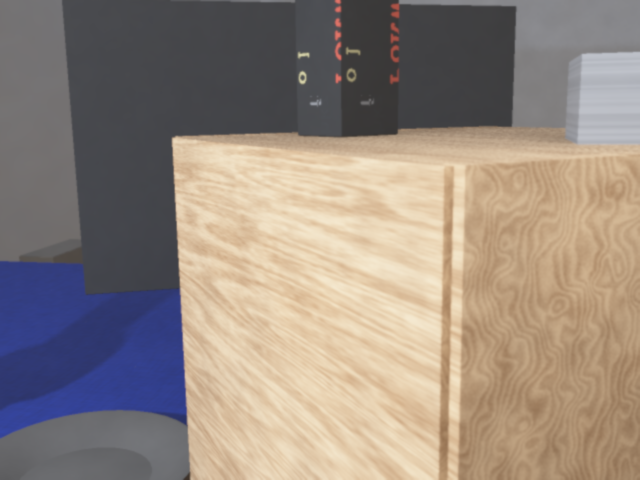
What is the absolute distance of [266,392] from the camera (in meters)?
0.342

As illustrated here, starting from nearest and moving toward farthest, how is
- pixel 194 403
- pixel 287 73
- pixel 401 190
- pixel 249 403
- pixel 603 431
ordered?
pixel 401 190, pixel 603 431, pixel 249 403, pixel 194 403, pixel 287 73

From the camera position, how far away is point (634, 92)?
289 mm

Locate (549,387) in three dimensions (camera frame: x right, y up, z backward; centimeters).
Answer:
(7.4, -4.8, -22.6)

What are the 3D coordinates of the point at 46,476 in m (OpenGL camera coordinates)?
(-0.240, -0.208, -0.610)

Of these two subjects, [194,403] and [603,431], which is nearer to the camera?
[603,431]

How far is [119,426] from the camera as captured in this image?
0.682m

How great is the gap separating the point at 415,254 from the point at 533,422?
6.8cm

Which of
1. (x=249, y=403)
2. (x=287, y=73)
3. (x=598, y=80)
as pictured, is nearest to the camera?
(x=598, y=80)

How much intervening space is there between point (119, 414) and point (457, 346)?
562mm

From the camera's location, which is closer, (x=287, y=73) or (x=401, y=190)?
(x=401, y=190)

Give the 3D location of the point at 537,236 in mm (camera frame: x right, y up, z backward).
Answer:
(67, 1, -213)

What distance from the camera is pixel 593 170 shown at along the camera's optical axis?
219 mm

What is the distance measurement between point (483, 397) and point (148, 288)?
29.21 inches

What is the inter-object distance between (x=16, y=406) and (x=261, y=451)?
517mm

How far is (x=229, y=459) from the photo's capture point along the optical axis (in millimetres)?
406

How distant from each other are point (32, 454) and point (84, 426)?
5.5cm

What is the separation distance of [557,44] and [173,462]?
9.176 ft

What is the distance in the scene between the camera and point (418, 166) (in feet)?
0.688

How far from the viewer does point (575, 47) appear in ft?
9.560

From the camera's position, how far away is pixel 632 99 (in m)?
0.289

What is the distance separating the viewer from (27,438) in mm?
653

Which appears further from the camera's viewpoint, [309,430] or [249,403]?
[249,403]
